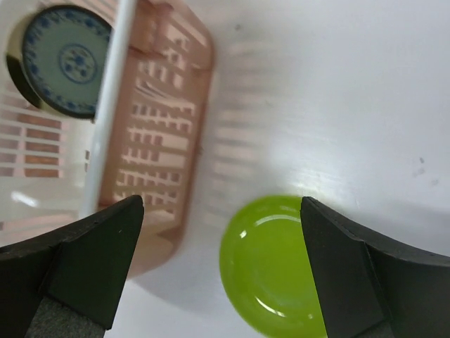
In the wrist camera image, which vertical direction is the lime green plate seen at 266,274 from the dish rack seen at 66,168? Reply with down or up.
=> Down.
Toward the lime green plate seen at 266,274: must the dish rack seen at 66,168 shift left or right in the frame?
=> Right.
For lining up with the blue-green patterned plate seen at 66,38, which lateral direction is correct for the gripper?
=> Left.
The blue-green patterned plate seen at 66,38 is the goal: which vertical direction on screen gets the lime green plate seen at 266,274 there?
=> Up.
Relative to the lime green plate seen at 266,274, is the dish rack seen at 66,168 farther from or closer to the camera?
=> Farther.
